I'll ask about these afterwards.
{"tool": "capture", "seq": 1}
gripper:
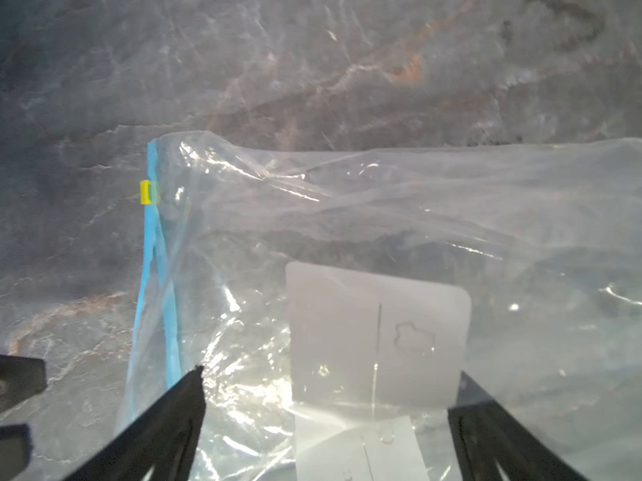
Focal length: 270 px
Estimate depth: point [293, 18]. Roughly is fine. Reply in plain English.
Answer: Point [293, 18] appears at a camera distance of 6in.
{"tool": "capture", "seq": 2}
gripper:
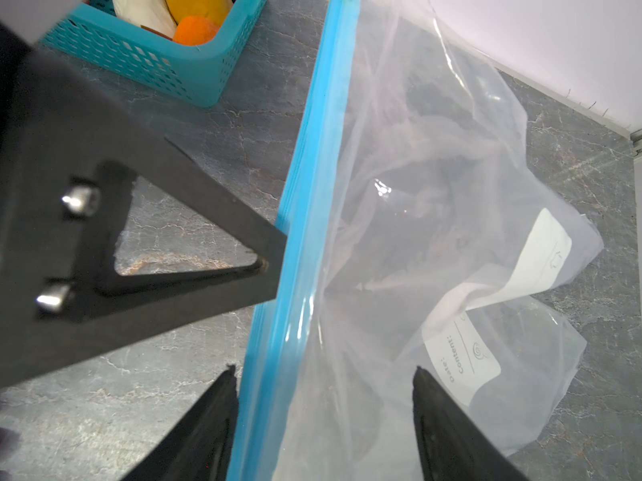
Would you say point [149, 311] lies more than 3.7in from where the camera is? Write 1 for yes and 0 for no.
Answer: 0
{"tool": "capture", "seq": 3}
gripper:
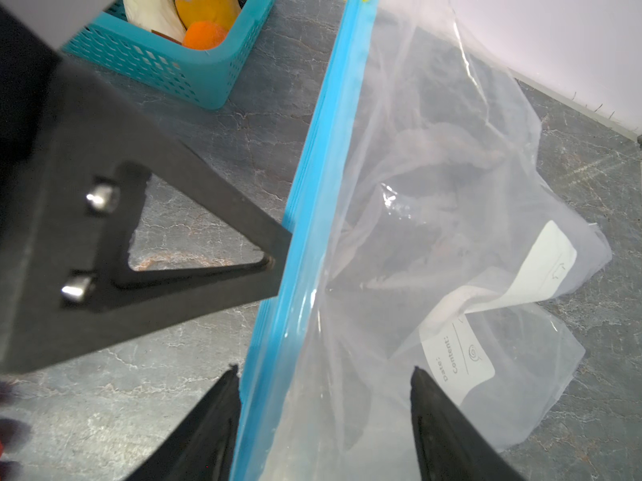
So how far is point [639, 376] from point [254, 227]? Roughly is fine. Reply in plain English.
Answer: Taking depth into account, point [639, 376] and point [254, 227] are 20in apart.
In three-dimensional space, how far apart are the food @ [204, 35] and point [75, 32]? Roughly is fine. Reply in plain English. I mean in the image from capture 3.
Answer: The segment joining the food @ [204, 35] and point [75, 32] has a length of 8in.
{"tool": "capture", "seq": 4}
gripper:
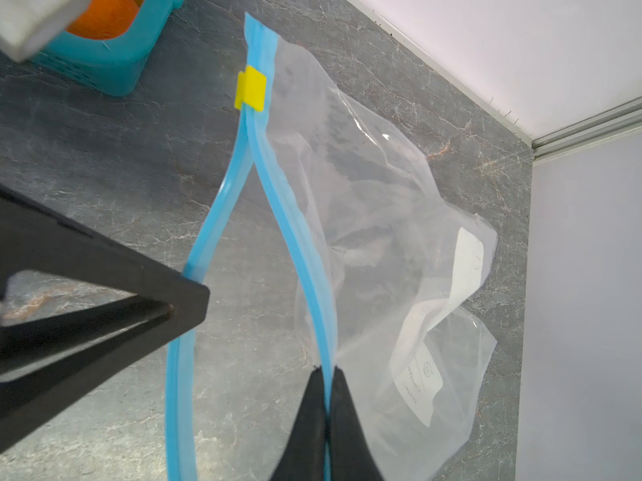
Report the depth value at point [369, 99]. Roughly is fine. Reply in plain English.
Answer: The estimated depth of point [369, 99] from the camera is 14in.
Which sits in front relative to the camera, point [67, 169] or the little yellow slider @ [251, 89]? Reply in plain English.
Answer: Depth-wise, of point [67, 169] and the little yellow slider @ [251, 89], the nearer is the little yellow slider @ [251, 89].
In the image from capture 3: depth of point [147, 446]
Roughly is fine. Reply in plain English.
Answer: The depth of point [147, 446] is 9in.
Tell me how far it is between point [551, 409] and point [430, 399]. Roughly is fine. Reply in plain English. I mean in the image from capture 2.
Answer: The distance of point [551, 409] from point [430, 399] is about 14in.
